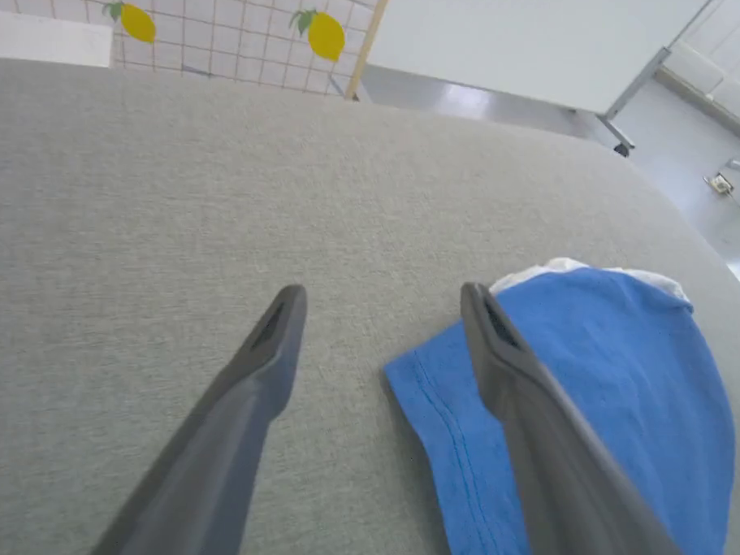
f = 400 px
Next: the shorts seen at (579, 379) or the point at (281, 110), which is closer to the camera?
shorts seen at (579, 379)
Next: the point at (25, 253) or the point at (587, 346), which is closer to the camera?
point at (25, 253)
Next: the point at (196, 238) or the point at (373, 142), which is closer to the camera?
point at (196, 238)
